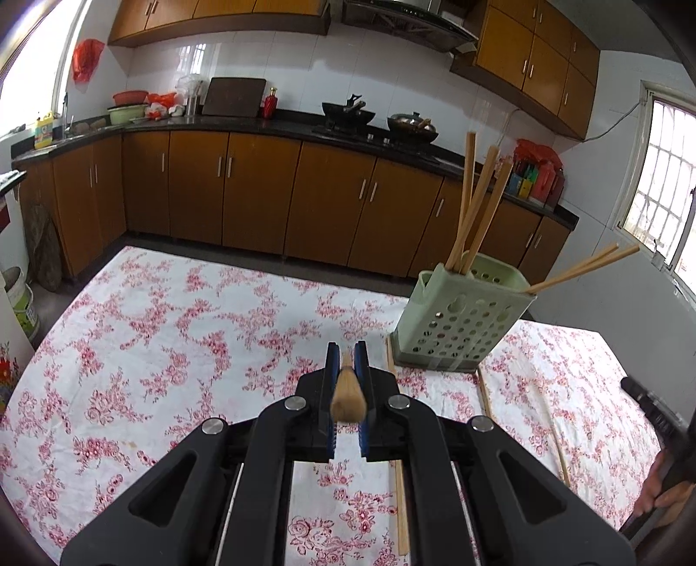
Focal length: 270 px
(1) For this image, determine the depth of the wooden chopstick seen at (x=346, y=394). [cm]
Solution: 7.5 cm
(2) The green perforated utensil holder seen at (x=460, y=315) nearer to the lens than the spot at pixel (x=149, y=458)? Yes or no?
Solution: No
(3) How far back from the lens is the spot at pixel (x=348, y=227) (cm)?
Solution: 142.1 cm
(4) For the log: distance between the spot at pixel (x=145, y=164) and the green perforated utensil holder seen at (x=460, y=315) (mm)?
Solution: 1672 mm
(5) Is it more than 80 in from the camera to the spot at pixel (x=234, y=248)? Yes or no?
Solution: No
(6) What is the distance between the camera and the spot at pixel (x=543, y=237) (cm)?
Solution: 146.1 cm
